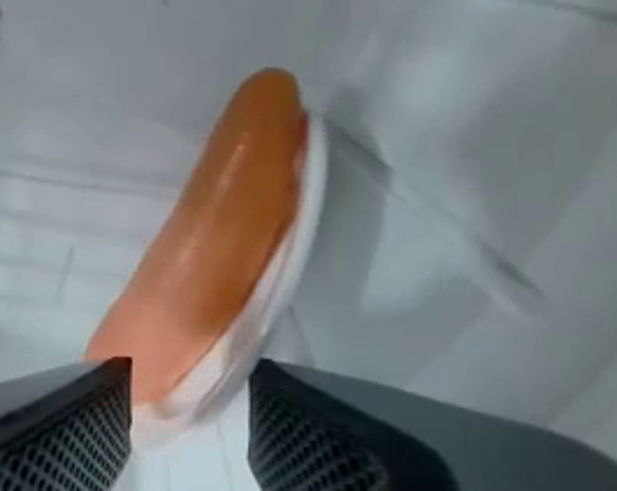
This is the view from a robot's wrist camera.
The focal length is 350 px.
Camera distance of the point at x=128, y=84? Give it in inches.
About 4.8 in.

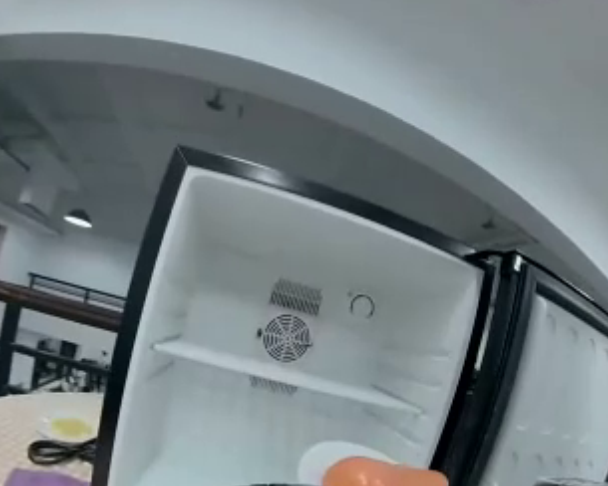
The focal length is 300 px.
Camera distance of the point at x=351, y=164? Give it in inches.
About 122.3 in.

